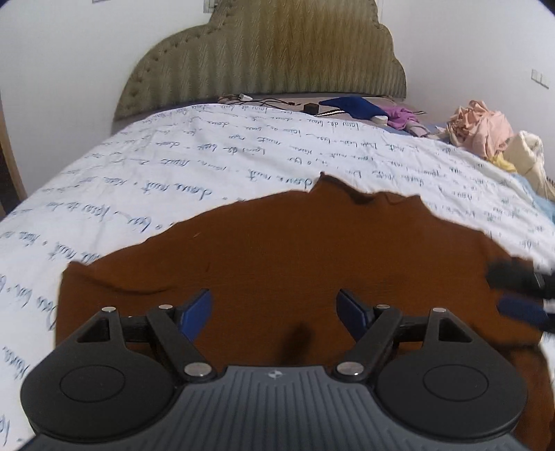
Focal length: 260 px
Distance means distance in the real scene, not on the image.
pixel (358, 365) ↔ pixel (74, 145) distance	1.069 m
distance from camera to pixel (358, 365)	0.060 m
pixel (477, 206) camera distance	0.379 m
nearer of pixel (437, 359) and pixel (74, 145)	pixel (437, 359)
lens-to-pixel (210, 283) distance	0.214 m
